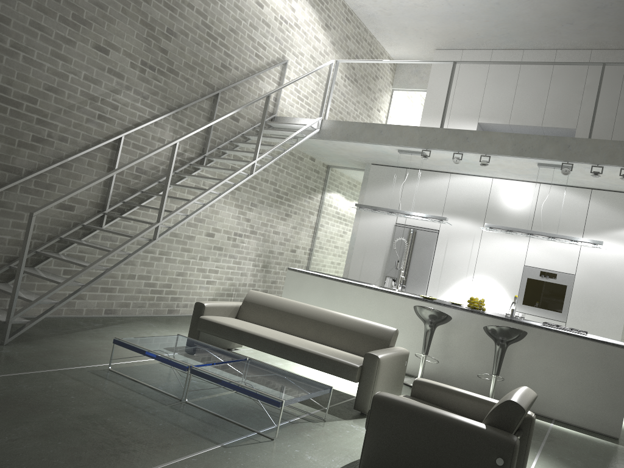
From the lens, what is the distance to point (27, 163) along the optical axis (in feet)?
17.5

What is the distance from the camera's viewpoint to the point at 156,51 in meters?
6.50

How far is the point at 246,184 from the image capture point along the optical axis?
334 inches

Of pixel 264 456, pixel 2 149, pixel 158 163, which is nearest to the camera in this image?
pixel 264 456

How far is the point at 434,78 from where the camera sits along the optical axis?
1140 cm

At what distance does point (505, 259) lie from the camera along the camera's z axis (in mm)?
8245

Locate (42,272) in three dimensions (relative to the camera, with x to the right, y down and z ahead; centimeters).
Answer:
(-264, 38, 530)

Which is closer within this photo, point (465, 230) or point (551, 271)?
point (551, 271)

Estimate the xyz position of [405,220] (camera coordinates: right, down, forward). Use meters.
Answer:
(1.57, -0.22, 9.07)

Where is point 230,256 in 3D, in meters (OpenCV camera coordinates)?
(-1.27, 0.35, 8.43)

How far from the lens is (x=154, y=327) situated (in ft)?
21.3

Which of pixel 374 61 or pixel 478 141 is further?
pixel 374 61

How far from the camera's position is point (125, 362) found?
472 cm

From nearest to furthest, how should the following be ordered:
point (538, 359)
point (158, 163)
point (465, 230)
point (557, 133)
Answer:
point (538, 359)
point (158, 163)
point (465, 230)
point (557, 133)

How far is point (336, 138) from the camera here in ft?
26.9

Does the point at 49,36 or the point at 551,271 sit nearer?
the point at 49,36

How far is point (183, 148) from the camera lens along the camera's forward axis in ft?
23.5

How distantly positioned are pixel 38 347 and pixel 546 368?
17.1ft

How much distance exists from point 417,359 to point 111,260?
3.93 metres

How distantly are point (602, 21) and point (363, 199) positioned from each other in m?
4.92

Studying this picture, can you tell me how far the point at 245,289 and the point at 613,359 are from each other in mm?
5365

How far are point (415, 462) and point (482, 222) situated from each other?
6.00 m

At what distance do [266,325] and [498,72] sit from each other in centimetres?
775
